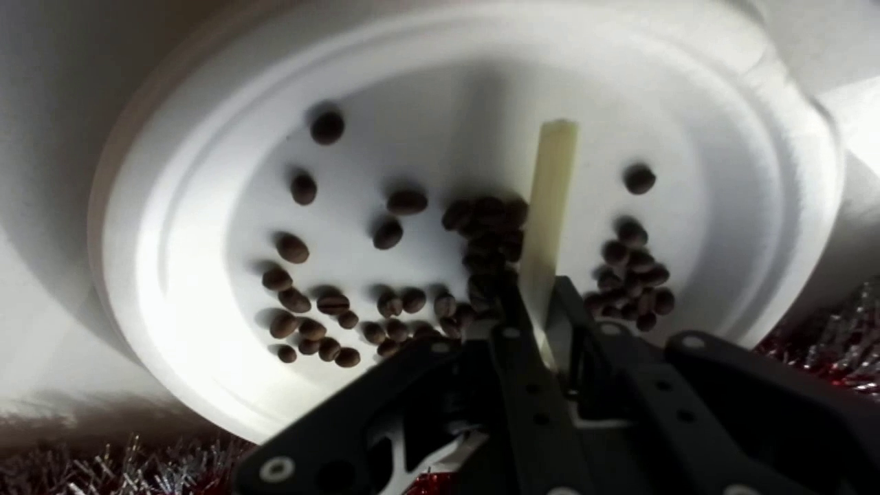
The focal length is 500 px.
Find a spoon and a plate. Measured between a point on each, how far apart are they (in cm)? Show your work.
Spoon: pixel (553, 179), depth ≈ 14.0 cm
Plate: pixel (412, 130), depth ≈ 13.6 cm
Gap across the image ≈ 4.1 cm
Depth gap = 14.0 - 13.6 = 0.4 cm
Distance = sqrt(gap across the image^2 + depth gap^2) = sqrt(4.1^2 + 0.4^2) = 4.1 cm
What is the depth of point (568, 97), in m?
0.132
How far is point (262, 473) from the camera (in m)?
0.083
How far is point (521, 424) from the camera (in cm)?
8.7
